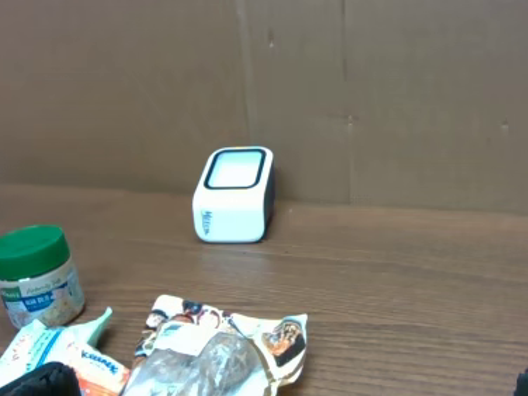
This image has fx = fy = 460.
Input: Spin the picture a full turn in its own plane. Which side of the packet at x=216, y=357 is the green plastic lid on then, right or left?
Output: left
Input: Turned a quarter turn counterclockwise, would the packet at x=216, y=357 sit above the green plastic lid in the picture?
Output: yes
